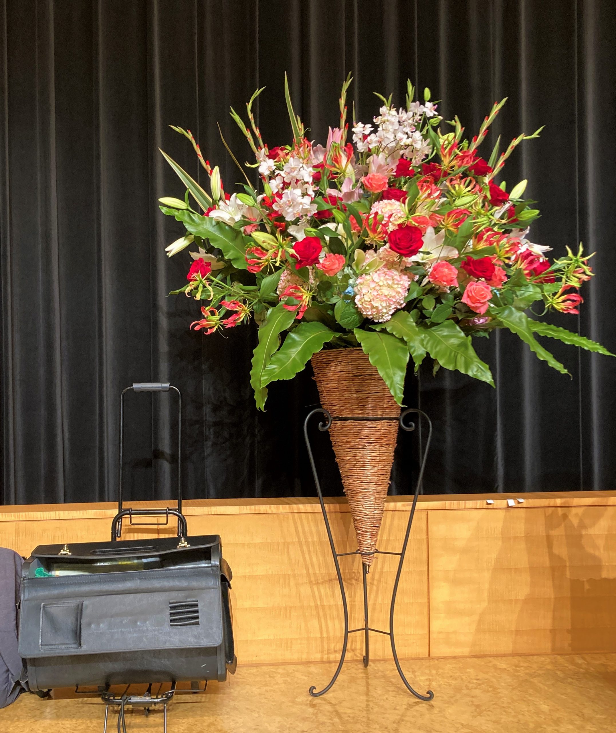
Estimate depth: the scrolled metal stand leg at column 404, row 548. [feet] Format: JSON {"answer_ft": 7.3}
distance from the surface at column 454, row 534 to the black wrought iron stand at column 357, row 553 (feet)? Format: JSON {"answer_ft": 1.1}
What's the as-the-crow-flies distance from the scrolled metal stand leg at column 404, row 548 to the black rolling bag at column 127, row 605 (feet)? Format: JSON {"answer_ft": 2.2}
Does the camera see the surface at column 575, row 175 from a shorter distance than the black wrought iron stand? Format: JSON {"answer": false}
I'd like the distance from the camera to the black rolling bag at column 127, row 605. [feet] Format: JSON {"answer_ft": 6.8}
